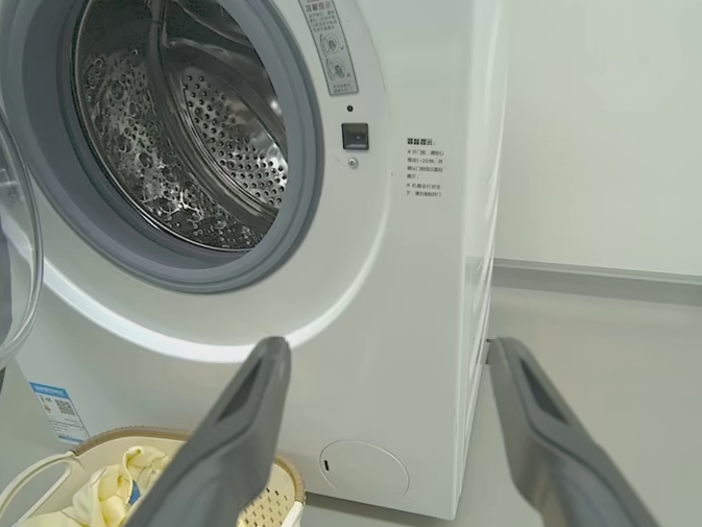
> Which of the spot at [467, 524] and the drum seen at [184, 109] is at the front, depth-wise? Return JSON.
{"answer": "spot at [467, 524]"}
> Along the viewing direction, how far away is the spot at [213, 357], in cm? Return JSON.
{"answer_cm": 55.9}
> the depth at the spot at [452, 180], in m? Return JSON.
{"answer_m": 0.404}
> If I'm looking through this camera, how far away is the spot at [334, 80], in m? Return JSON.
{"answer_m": 0.424}
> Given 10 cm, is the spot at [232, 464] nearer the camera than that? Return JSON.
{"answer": true}
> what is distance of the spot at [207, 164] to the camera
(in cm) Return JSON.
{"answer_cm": 89.2}
